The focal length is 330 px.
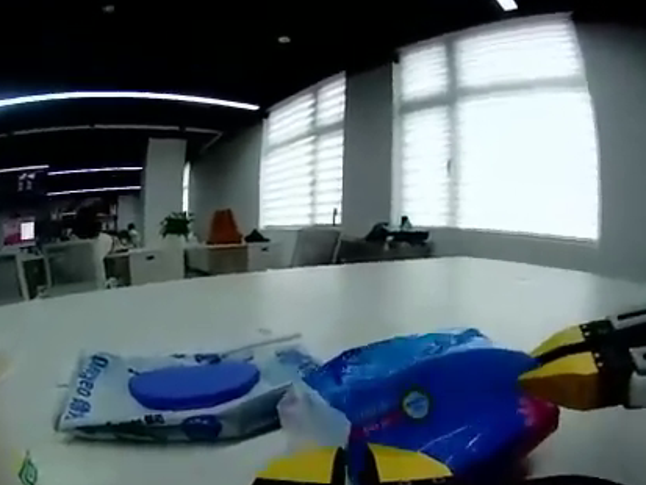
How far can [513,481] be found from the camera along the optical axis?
0.116 meters

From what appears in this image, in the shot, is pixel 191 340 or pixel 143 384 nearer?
pixel 143 384

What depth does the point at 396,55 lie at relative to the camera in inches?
111.26

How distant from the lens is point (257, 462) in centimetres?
15.9

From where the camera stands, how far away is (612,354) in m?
0.115

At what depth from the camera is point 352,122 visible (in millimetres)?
3190

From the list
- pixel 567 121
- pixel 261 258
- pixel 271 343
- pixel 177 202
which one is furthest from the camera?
pixel 177 202

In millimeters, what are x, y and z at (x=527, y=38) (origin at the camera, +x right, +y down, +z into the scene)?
(1471, -1665, 1833)

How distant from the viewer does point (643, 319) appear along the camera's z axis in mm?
116

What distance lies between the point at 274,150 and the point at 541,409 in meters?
4.528

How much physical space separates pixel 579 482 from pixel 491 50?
2.867m

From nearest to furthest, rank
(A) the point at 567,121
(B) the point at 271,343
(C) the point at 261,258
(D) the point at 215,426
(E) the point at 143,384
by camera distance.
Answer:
(D) the point at 215,426
(E) the point at 143,384
(B) the point at 271,343
(A) the point at 567,121
(C) the point at 261,258

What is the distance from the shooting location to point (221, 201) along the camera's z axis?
5.059 meters

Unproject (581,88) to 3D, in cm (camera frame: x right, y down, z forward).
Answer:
(168.5, -116.0, 157.7)

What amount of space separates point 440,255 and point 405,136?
109.6 centimetres

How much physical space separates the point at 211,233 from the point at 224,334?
2838mm

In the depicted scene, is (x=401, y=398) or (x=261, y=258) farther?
(x=261, y=258)

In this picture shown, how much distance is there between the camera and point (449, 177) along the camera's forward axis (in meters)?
2.414

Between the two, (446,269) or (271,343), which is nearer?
(271,343)

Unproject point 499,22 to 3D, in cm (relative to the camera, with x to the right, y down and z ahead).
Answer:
(133.6, -188.8, 199.4)

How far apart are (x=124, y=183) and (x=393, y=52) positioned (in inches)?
175.59

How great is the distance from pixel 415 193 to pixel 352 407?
105.38 inches

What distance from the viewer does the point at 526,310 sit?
0.515 metres
